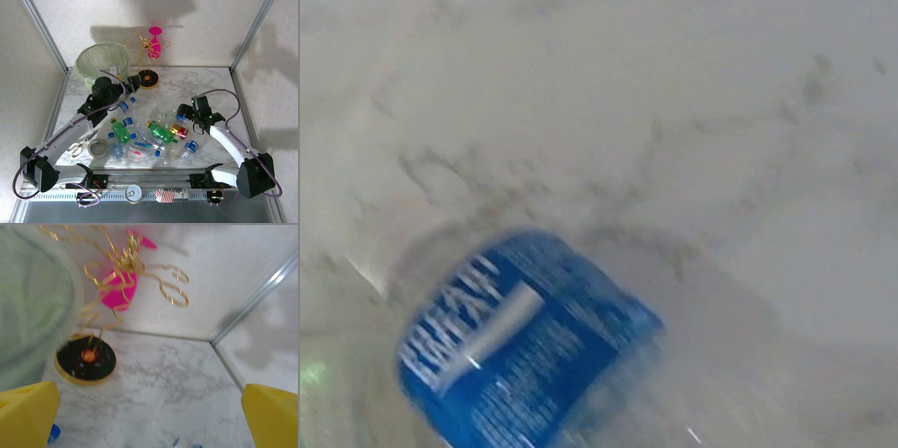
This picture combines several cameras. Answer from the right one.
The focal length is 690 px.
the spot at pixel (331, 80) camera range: 10.4 inches.
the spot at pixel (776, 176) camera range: 8.8 inches.
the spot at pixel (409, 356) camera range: 6.6 inches.
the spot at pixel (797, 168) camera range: 8.8 inches.
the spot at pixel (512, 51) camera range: 9.9 inches.
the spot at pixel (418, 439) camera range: 8.7 inches.
